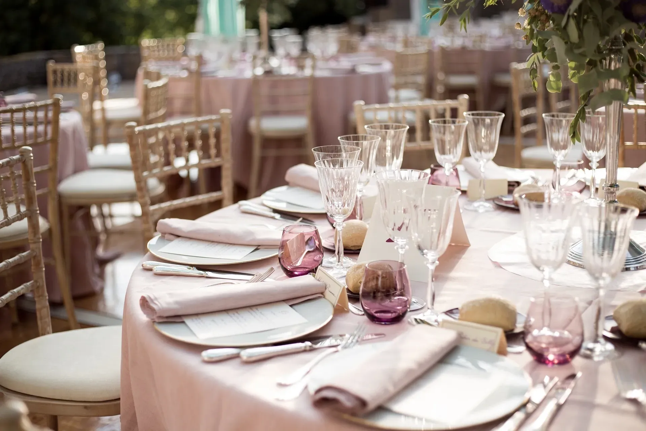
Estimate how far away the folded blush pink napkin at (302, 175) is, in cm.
183.3
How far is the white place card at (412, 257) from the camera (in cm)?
125.7
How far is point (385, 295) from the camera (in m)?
1.007
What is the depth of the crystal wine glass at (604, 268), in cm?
87.0
